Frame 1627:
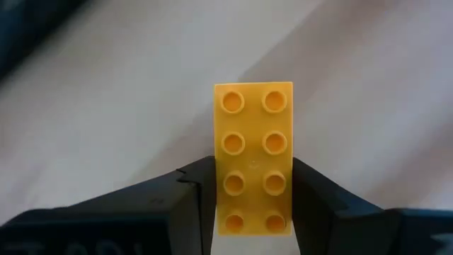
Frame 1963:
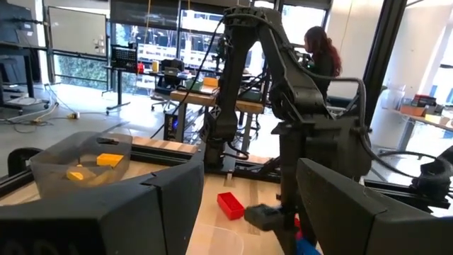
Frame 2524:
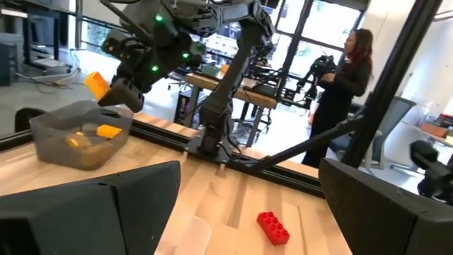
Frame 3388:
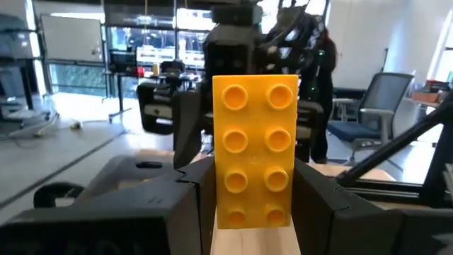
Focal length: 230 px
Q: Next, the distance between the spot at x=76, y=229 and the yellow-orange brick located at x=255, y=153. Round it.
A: 7cm
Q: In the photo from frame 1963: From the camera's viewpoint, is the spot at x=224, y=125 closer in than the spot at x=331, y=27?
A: Yes
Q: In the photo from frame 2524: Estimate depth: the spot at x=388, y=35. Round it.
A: 332cm
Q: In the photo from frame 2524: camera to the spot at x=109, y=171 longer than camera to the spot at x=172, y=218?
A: Yes
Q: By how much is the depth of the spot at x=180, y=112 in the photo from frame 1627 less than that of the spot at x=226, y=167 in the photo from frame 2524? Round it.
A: 49cm
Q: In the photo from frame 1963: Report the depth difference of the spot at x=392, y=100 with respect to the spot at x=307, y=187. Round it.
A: 351cm
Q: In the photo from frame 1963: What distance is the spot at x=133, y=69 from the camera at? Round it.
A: 385cm
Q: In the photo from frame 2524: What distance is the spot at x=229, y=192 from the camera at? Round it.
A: 53cm
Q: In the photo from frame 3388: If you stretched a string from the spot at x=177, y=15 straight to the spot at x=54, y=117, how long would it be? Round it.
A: 260cm
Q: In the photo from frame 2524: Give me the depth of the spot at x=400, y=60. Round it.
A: 49cm
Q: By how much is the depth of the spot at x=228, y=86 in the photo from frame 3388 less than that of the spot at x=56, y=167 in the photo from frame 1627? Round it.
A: 6cm
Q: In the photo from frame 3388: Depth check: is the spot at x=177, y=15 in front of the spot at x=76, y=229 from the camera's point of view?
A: No
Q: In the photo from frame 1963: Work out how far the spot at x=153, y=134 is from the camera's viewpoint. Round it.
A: 324cm
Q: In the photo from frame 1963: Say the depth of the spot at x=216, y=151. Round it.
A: 63cm
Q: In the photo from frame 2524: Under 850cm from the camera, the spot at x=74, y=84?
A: Yes
